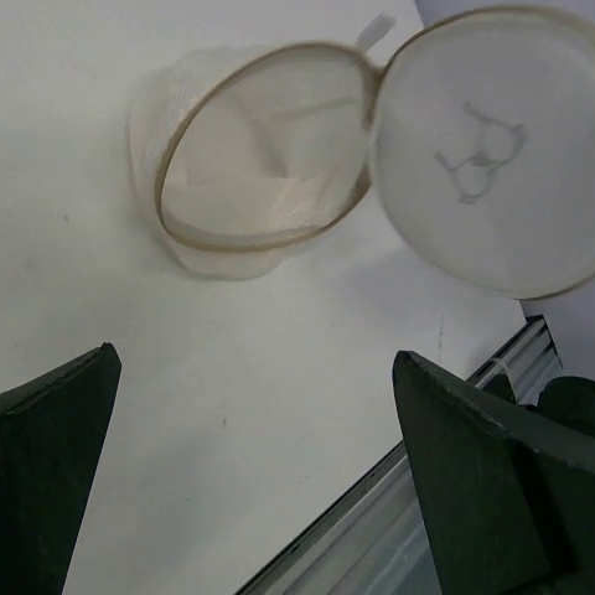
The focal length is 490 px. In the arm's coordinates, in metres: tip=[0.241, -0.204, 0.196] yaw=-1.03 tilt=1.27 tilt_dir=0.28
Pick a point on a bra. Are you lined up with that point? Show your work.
Bra: pixel (249, 205)
Where the gripper would land if lowered vertically: (59, 397)
Error right in the image ≈ 0.117 m
Error up in the image ≈ 0.158 m
Image right, in the arm's axes = (cos(yaw), sin(yaw)) = (cos(-1.03), sin(-1.03)) = (0.515, -0.857)
Image up, in the arm's axes = (-sin(yaw), cos(yaw)) = (0.857, 0.515)
Move = error right * image right + error up * image up = 0.117 * (0.515, -0.857) + 0.158 * (0.857, 0.515) = (0.196, -0.019) m
Goal = tip + move = (0.241, -0.204) + (0.196, -0.019) = (0.437, -0.223) m
Length of the move = sqrt(0.196^2 + (-0.019)^2) = 0.197 m
Lined up (within 0.02 m)? 0.197 >= 0.02, so no
